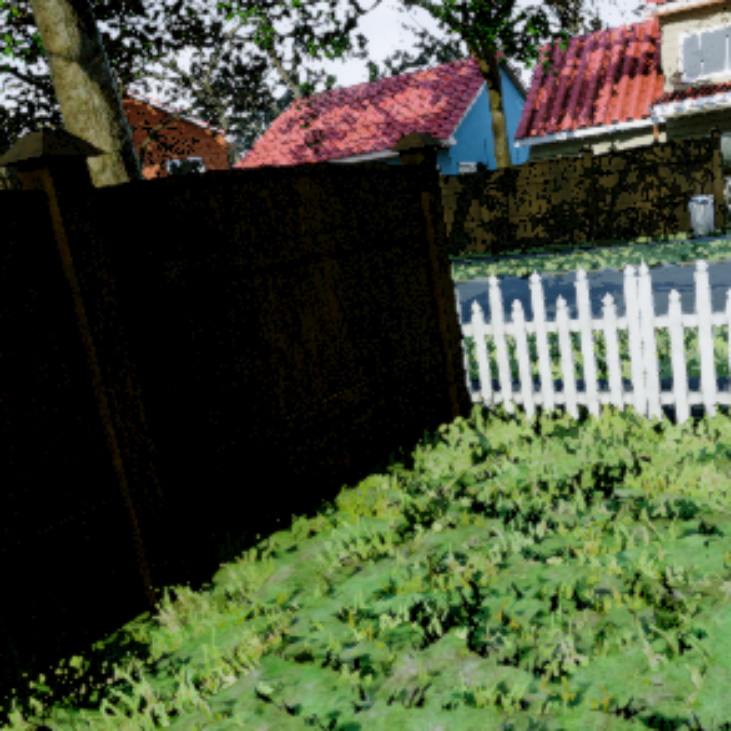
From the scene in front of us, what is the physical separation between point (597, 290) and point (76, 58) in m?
8.97

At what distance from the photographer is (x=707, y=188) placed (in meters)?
19.8

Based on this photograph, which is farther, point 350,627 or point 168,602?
point 168,602

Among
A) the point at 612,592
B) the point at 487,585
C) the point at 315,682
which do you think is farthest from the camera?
the point at 487,585

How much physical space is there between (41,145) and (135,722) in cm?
234

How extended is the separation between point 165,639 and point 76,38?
35.0ft

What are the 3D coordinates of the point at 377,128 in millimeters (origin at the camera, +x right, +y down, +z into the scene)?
(649, -9047, 31048)

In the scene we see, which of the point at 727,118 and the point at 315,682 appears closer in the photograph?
the point at 315,682

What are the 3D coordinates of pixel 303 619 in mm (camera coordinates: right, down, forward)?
(-265, 1162, 3667)

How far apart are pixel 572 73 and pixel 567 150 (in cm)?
308

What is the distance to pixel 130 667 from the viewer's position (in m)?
3.46

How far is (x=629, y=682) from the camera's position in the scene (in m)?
2.74

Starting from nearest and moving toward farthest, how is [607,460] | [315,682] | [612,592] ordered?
[315,682], [612,592], [607,460]

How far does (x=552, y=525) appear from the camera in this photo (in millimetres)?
4122

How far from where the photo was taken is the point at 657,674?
275cm

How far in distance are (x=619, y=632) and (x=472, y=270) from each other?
1788cm

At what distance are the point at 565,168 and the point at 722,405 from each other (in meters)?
17.5

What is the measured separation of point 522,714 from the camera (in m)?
2.68

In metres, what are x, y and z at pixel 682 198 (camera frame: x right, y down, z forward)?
(8.37, -4.39, 20.19)

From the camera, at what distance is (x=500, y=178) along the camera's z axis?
2304 centimetres

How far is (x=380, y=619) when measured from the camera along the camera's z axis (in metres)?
3.53

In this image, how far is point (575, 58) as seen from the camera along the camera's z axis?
2769cm
